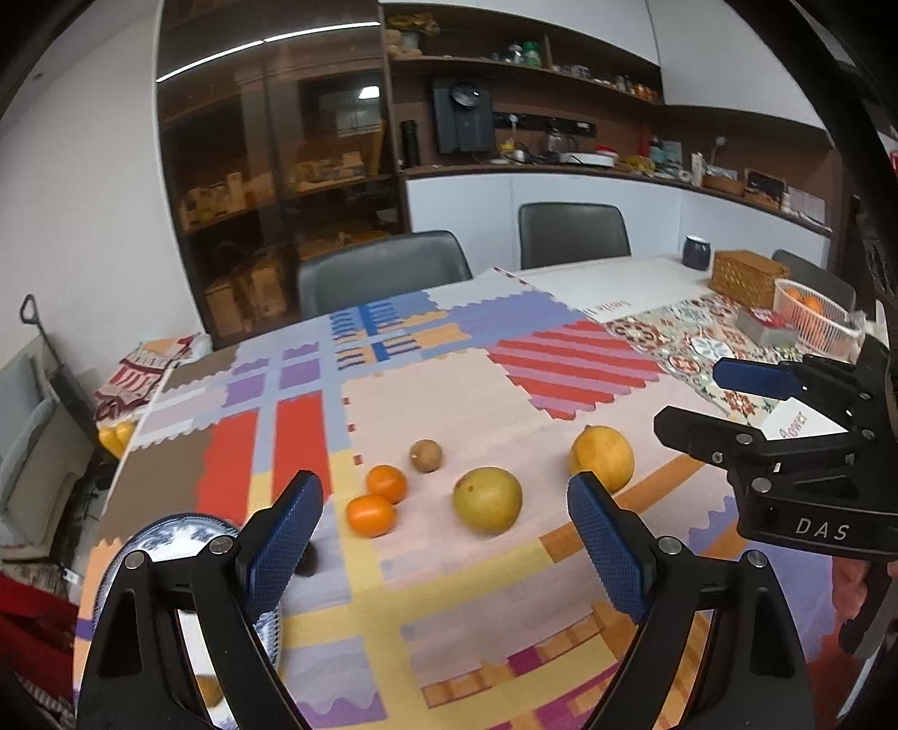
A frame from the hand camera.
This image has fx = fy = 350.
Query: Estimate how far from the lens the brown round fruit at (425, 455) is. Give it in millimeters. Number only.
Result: 287
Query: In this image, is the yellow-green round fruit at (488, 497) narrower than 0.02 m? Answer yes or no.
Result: No.
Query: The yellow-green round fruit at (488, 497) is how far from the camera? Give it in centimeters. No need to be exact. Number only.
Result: 22
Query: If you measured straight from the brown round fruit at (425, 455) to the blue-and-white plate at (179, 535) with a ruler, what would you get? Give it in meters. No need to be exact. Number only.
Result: 0.25
